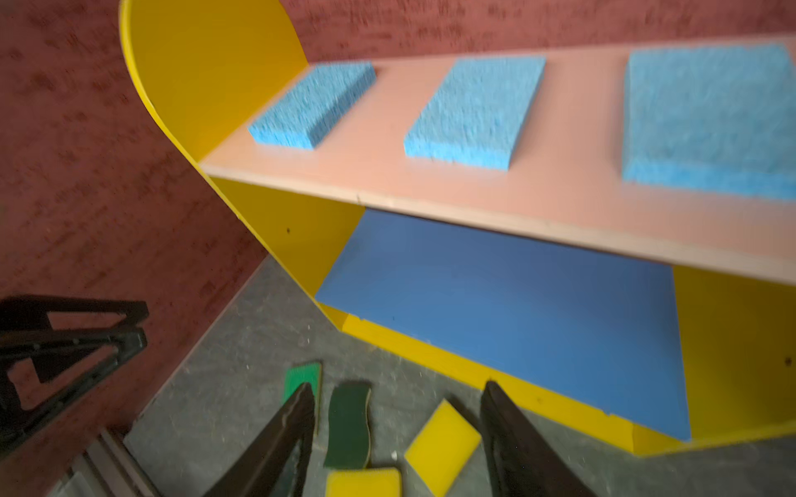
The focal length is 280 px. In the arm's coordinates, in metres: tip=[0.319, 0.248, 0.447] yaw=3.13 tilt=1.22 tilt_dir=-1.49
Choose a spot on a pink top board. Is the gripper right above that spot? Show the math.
Pink top board: at (562, 197)
Going straight down, the gripper lands at: (456, 482)
Gap right in the picture ≈ 0.092 m
Gap up in the picture ≈ 0.098 m
Picture right, in the arm's axes = (cos(yaw), sin(yaw)) = (cos(3.13), sin(3.13)) = (-1.000, 0.012)
Picture up, in the arm's axes = (-sin(yaw), cos(yaw)) = (-0.012, -1.000)
Move = gap right * picture right + gap up * picture up = 0.092 * (-1.000, 0.012) + 0.098 * (-0.012, -1.000) = (-0.093, -0.097) m
Target = tip + move = (0.319, 0.248) + (-0.093, -0.097) = (0.226, 0.151) m
Length of the move = sqrt((-0.093)^2 + (-0.097)^2) = 0.134 m
Lined up (within 0.02 m)? 0.134 >= 0.02, so no
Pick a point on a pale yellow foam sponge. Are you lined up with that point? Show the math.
Pale yellow foam sponge: at (446, 442)
Going straight down, the gripper lands at: (456, 482)
Gap right in the picture ≈ -0.017 m
Gap up in the picture ≈ 0.051 m
Picture right, in the arm's axes = (cos(yaw), sin(yaw)) = (cos(3.13), sin(3.13)) = (-1.000, 0.012)
Picture up, in the arm's axes = (-sin(yaw), cos(yaw)) = (-0.012, -1.000)
Move = gap right * picture right + gap up * picture up = -0.017 * (-1.000, 0.012) + 0.051 * (-0.012, -1.000) = (0.016, -0.051) m
Target = tip + move = (0.319, 0.248) + (0.016, -0.051) = (0.335, 0.197) m
Length of the move = sqrt(0.016^2 + (-0.051)^2) = 0.053 m
Lined up (within 0.02 m)? 0.053 >= 0.02, so no
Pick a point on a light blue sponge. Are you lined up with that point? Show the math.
Light blue sponge: at (468, 125)
Going straight down, the gripper lands at: (456, 482)
Gap right in the picture ≈ 0.051 m
Gap up in the picture ≈ 0.159 m
Picture right, in the arm's axes = (cos(yaw), sin(yaw)) = (cos(3.13), sin(3.13)) = (-1.000, 0.012)
Picture up, in the arm's axes = (-sin(yaw), cos(yaw)) = (-0.012, -1.000)
Move = gap right * picture right + gap up * picture up = 0.051 * (-1.000, 0.012) + 0.159 * (-0.012, -1.000) = (-0.053, -0.158) m
Target = tip + move = (0.319, 0.248) + (-0.053, -0.158) = (0.266, 0.090) m
Length of the move = sqrt((-0.053)^2 + (-0.158)^2) = 0.167 m
Lined up (within 0.02 m)? 0.167 >= 0.02, so no
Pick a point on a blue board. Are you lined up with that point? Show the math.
Blue board: at (559, 314)
Going straight down, the gripper lands at: (456, 482)
Gap right in the picture ≈ 0.159 m
Gap up in the picture ≈ 0.162 m
Picture right, in the arm's axes = (cos(yaw), sin(yaw)) = (cos(3.13), sin(3.13)) = (-1.000, 0.012)
Picture up, in the arm's axes = (-sin(yaw), cos(yaw)) = (-0.012, -1.000)
Move = gap right * picture right + gap up * picture up = 0.159 * (-1.000, 0.012) + 0.162 * (-0.012, -1.000) = (-0.161, -0.160) m
Target = tip + move = (0.319, 0.248) + (-0.161, -0.160) = (0.158, 0.088) m
Length of the move = sqrt((-0.161)^2 + (-0.160)^2) = 0.227 m
Lined up (within 0.02 m)? 0.227 >= 0.02, so no
